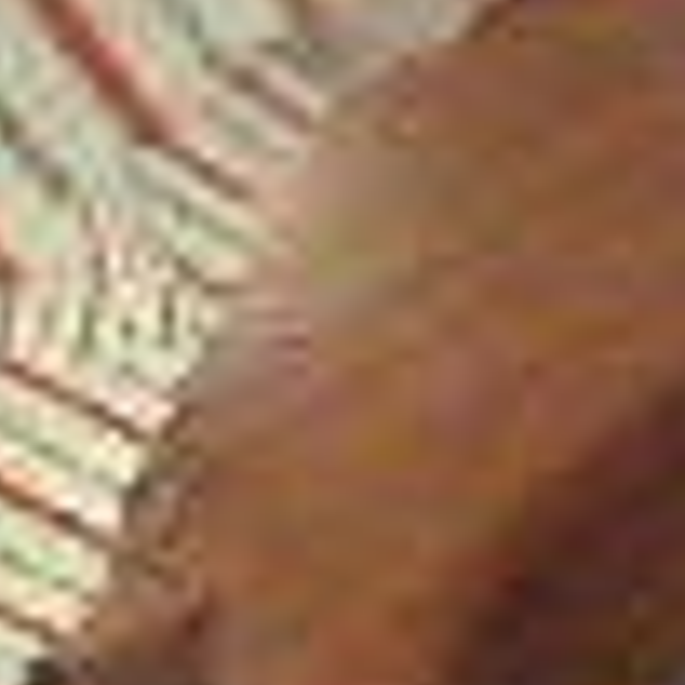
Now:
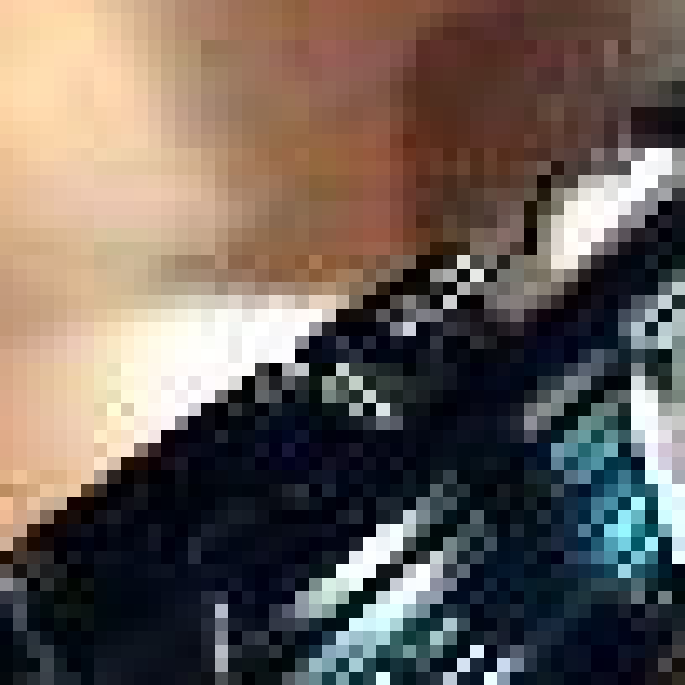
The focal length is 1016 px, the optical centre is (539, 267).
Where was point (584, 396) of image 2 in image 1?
out of view
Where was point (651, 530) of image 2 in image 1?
out of view
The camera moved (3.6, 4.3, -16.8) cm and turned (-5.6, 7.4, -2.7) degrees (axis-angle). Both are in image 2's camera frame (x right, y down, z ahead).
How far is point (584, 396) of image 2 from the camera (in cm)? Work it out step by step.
In image 1: out of view, so can't triangulate
Estimated depth ≈ 43.2 cm
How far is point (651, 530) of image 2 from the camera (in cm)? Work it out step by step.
In image 1: out of view, so can't triangulate
Estimated depth ≈ 49.1 cm
